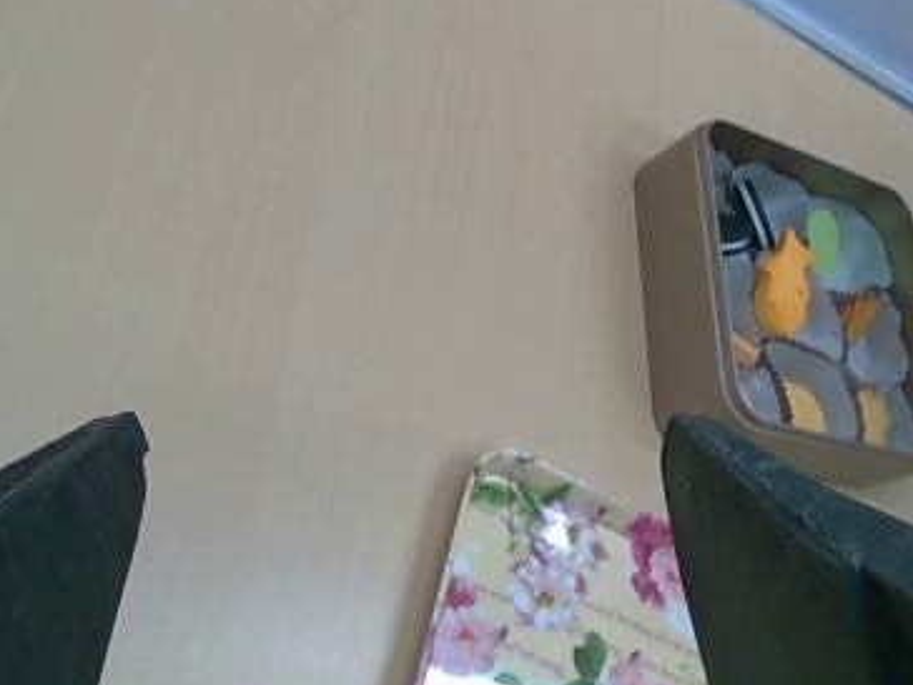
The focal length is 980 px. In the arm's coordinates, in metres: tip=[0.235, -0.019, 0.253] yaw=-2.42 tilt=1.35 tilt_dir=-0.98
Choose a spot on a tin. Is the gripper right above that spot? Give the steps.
Tin: pixel (683, 299)
Spot straight below the gripper: (82, 626)
Offset right in the image ≈ 0.280 m
Offset up in the image ≈ 0.182 m
Image right, in the arm's axes = (cos(yaw), sin(yaw)) = (cos(-2.42), sin(-2.42)) = (-0.751, -0.661)
Image up, in the arm's axes = (-sin(yaw), cos(yaw)) = (0.661, -0.751)
Move = offset right × image right + offset up × image up = 0.280 × (-0.751, -0.661) + 0.182 × (0.661, -0.751) = (-0.090, -0.322) m
Target = tip + move = (0.235, -0.019) + (-0.090, -0.322) = (0.145, -0.341) m
Length of the move = √((-0.090)² + (-0.322)²) = 0.334 m
Lined up (within 0.02 m)? 0.334 ≥ 0.02, so no
